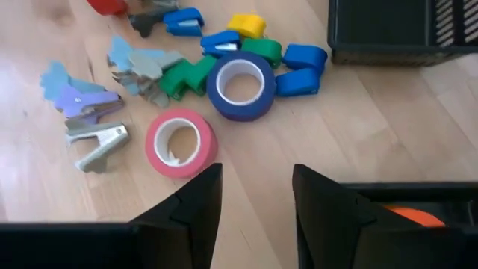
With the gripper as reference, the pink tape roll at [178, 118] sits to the left.
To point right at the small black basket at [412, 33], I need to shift 15.0 cm right and 6.5 cm up.
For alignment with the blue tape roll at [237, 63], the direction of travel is left.
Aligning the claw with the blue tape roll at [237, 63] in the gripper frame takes 1.1 cm left and 3.9 cm up.
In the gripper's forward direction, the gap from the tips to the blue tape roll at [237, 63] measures 13.2 cm.
